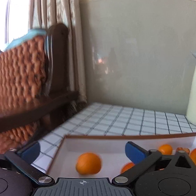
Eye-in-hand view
Which is closer to where the photo was taken from, the surface at (89, 10) or the round orange fruit seen at (88, 163)?
Answer: round orange fruit seen at (88, 163)
Which is closer to where the photo was taken from, the surface at (86, 136) or the surface at (98, 159)?
Answer: surface at (98, 159)
Which is closer to where the photo was taken from, the surface at (145, 129) or the surface at (116, 157)?
Answer: surface at (116, 157)
